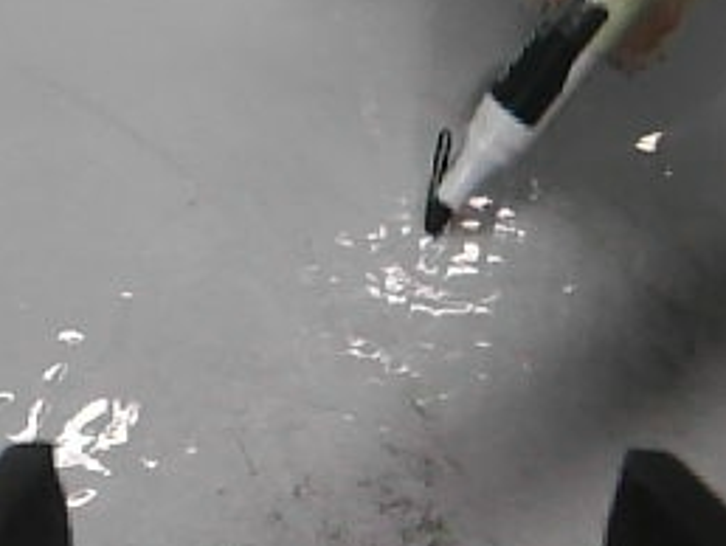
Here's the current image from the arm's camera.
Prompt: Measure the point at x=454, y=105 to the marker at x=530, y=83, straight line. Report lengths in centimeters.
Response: 2.2 cm

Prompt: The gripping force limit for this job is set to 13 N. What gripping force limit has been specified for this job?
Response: 13 N

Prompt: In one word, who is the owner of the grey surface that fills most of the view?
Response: Unknown

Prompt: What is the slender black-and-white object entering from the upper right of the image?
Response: A pen or marker

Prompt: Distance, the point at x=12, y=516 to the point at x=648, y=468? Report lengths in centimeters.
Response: 4.8 cm

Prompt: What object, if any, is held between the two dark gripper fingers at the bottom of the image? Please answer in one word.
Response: Nothing

